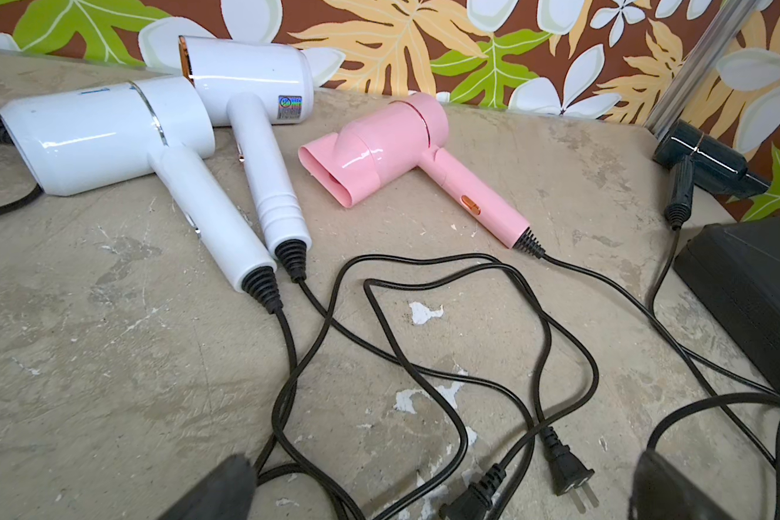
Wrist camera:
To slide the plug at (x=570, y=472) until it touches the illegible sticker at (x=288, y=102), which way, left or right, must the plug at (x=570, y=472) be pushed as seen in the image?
left
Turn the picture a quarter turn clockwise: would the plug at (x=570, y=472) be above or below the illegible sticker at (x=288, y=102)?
below
